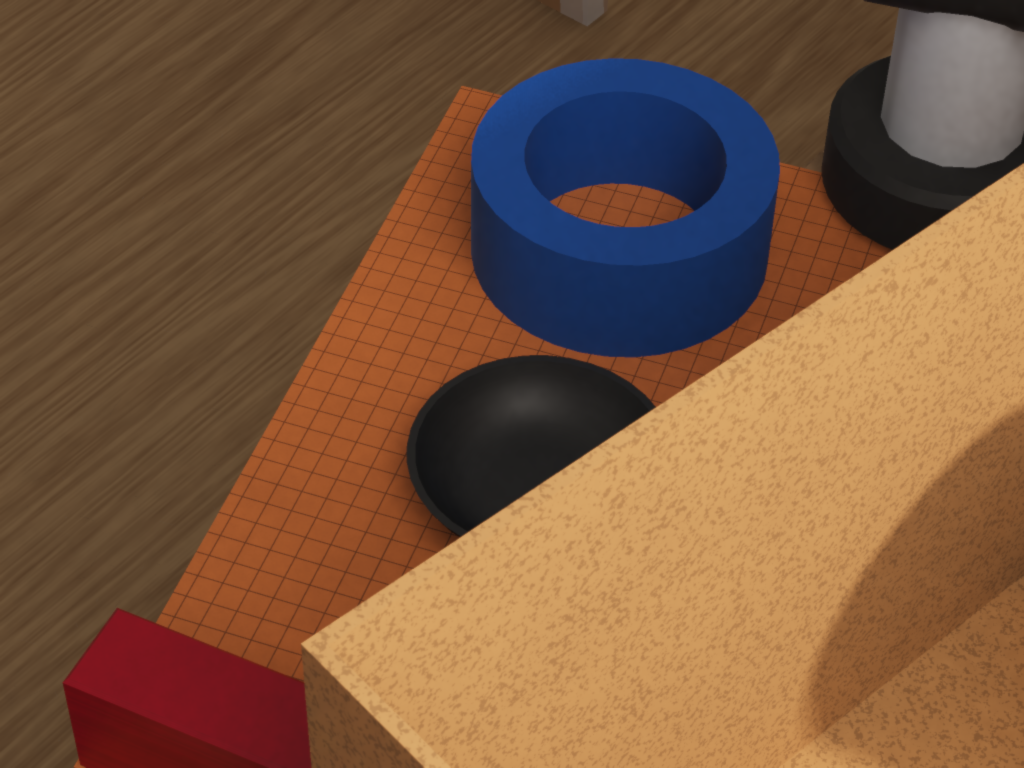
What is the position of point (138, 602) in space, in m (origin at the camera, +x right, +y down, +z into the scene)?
(-0.293, 0.172, 1.851)

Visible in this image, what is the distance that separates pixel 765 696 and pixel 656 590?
0.363ft

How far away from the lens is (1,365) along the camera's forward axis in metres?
2.021

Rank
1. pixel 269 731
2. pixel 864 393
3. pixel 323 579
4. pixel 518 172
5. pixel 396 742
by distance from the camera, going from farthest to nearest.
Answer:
pixel 518 172, pixel 323 579, pixel 269 731, pixel 864 393, pixel 396 742

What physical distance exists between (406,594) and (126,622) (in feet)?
0.749

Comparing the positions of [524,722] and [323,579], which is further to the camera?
[323,579]

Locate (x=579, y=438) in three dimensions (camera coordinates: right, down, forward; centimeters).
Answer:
(2.4, 2.0, 84.6)

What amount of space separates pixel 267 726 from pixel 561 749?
0.376 feet

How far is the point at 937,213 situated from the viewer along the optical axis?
0.894 meters

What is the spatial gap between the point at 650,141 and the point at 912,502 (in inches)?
10.50

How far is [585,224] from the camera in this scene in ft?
2.816

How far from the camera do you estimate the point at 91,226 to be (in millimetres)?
2139

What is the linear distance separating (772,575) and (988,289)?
0.100 meters

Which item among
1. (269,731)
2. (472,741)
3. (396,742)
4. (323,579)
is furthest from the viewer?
(323,579)

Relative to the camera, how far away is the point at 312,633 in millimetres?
791

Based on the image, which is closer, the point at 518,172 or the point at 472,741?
the point at 472,741

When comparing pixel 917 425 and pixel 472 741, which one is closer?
pixel 472 741

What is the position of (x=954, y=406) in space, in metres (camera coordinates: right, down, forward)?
(0.128, 0.007, 0.681)

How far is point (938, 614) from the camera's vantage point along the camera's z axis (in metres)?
0.774

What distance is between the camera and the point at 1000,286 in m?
0.654

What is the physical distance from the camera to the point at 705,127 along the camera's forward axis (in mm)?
901

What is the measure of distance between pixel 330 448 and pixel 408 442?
0.129 feet

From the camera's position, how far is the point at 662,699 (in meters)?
0.660
